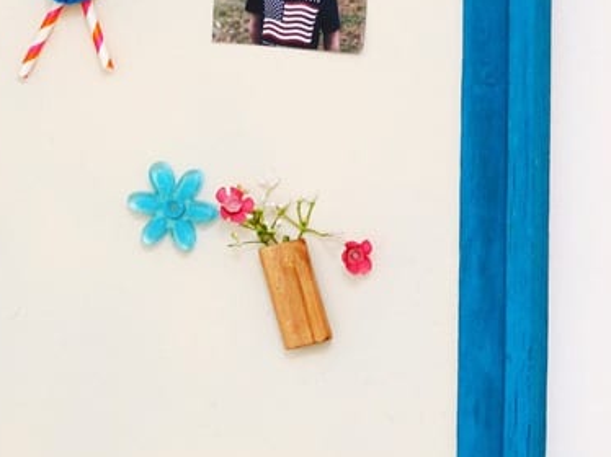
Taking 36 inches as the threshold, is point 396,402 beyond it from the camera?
yes
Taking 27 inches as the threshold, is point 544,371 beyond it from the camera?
yes
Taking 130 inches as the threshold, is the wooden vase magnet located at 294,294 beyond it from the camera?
no
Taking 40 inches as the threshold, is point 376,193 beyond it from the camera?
yes
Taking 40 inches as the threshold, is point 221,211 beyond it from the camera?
yes
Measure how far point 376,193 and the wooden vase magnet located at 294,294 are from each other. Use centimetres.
roughly 8.9 centimetres
